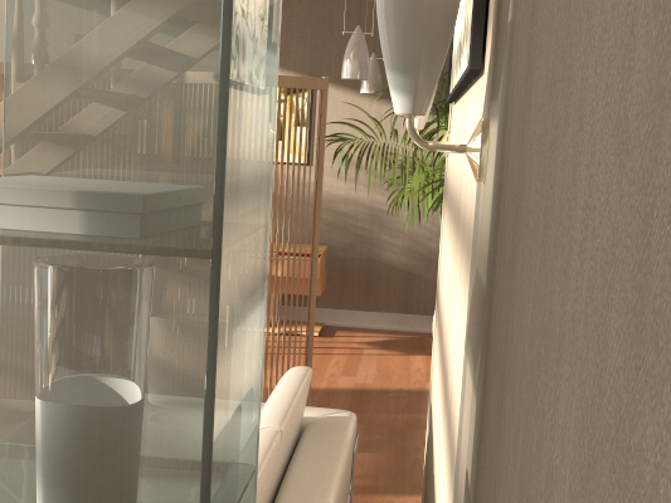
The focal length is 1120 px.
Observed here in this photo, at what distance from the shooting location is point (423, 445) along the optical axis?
17.0 feet

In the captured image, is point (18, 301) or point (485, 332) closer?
point (18, 301)

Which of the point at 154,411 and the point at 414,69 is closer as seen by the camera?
the point at 154,411

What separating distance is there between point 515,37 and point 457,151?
1.15 feet

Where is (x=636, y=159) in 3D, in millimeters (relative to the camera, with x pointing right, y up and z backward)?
(114, 35, -432)

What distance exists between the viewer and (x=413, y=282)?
8227mm

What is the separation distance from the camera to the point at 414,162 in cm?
715

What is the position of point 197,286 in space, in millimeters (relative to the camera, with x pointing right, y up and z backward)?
(-137, -34, -1100)

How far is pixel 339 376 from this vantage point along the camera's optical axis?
6541mm

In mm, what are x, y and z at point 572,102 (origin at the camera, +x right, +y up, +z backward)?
(131, 83, -629)

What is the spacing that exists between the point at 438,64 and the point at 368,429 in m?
4.16

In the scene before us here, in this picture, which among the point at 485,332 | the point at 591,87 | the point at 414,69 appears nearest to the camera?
the point at 591,87

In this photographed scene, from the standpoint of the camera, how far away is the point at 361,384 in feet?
20.9

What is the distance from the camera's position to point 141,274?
43.4 inches

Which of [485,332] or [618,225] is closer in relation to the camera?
[618,225]

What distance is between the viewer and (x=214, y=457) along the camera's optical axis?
44.5 inches

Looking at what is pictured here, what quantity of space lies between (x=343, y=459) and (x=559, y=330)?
233 cm

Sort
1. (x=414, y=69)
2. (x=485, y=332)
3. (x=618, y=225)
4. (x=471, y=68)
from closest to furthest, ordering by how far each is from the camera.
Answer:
(x=618, y=225) → (x=485, y=332) → (x=414, y=69) → (x=471, y=68)

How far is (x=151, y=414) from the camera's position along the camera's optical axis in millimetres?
1117

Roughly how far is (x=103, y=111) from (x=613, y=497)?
0.78m

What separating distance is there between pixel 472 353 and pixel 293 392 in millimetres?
1513

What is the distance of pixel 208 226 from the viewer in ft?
3.59

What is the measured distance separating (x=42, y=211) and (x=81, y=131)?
90 millimetres
